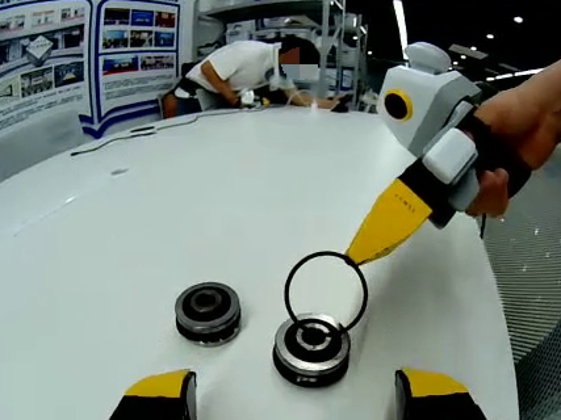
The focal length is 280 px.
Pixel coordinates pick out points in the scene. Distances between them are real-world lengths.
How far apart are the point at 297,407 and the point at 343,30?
331.8 cm

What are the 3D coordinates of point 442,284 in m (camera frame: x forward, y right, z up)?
(0.204, 0.139, -0.060)

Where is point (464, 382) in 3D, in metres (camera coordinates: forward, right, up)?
(0.118, 0.113, -0.102)

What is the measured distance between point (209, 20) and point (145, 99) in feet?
4.045

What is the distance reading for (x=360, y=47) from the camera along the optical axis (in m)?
3.183

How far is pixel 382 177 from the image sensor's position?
449 mm

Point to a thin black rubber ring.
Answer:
(287, 290)

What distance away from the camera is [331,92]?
303.0 centimetres

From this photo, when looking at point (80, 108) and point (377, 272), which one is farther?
point (80, 108)

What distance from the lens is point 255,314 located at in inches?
7.02

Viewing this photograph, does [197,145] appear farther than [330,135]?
No

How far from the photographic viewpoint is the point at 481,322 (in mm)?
161

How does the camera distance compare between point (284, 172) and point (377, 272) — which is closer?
point (377, 272)

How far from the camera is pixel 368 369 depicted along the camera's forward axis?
13.7cm

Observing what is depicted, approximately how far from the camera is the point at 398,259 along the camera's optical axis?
9.37 inches

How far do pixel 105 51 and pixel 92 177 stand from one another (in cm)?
210.4

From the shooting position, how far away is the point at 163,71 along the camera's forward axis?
93.53 inches

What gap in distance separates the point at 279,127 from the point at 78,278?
757 mm
